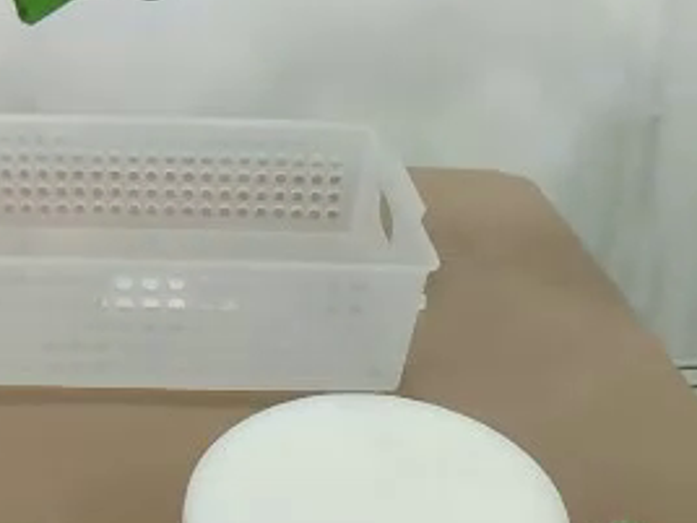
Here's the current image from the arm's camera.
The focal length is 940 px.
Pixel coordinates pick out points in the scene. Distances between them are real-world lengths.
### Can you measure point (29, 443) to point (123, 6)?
1042 millimetres.

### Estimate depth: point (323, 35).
1350 millimetres.

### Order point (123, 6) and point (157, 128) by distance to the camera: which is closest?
Point (157, 128).

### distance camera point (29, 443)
395 millimetres.

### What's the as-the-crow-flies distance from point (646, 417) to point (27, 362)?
311 millimetres.

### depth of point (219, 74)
1364 millimetres.

